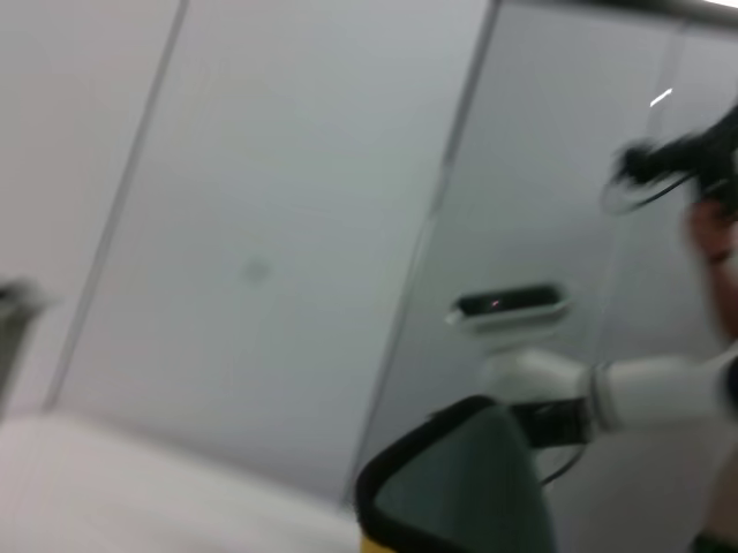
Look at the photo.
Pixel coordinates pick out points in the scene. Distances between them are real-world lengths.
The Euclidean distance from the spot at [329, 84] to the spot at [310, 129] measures 6.7 centimetres.
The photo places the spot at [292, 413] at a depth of 93.4 centimetres.
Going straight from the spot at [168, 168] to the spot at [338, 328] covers 31.0 centimetres.
